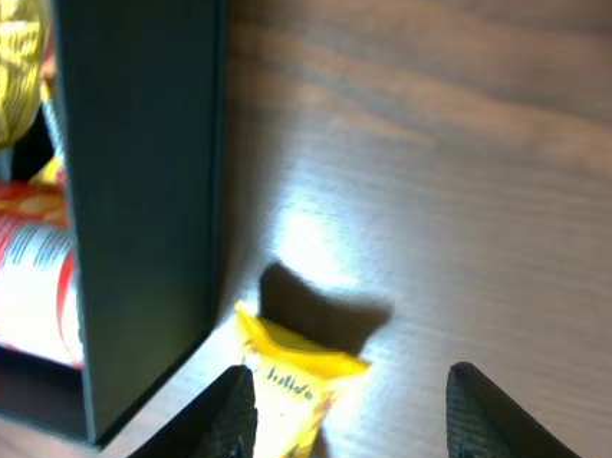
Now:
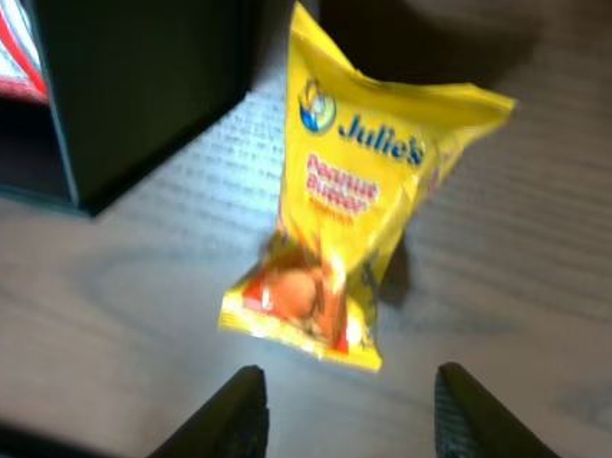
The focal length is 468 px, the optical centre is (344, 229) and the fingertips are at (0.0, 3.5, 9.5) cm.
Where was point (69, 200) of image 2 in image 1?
[89, 439]
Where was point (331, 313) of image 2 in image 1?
out of view
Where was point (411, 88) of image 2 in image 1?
[308, 348]
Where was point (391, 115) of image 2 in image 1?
[295, 366]
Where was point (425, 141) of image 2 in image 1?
[315, 385]
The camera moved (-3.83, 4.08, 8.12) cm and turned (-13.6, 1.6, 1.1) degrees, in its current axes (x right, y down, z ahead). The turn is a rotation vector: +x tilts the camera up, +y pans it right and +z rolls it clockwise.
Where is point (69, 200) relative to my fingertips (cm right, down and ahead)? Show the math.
In image 1: (89, 439)
Lens distortion: small
Corrected for the turn = (89, 439) rotated by (13.6, -1.6, -1.1) degrees = (94, 323)
Disparity in y = 323 - 200 = 123 px
Pixels from centre = 323 - 229 = 94 px
Depth = (focal length * move down - pixels from centre * move ahead) / disparity = (468 * 4.08 - 94 * 8.12) / 123 = (1909.44 - 763.28) / 123 = 1146.16 / 123 = 9.3 cm
Right of the camera = (x - centre x) * depth / focal length = (69 - 344) * 9.3 / 468 = -5.5 cm
Down from the camera = (y - centre y) * depth / focal length = (200 - 229) * 9.3 / 468 = -0.6 cm
Offset = (right, down, depth) - fingertips = (-5.5, -0.6, 9.3) - (0.0, 3.5, 9.5) = (-5.5, -4.1, -0.2) cm
Between the fingers? no
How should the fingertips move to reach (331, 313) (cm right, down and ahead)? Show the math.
In image 1: out of view, so can't triangulate
Depth by eye ≈ 15.4 cm
Right of the camera = (x - centre x) * depth / focal length = (331 - 344) * 15.4 / 468 = -0.4 cm
Down from the camera = (y - centre y) * depth / focal length = (313 - 229) * 15.4 / 468 = 2.8 cm
Offset = (right, down, depth) - fingertips = (-0.4, 2.8, 15.4) - (0.0, 3.5, 9.5) = (-0.4, -0.7, 5.9) cm
Between the fingers? no
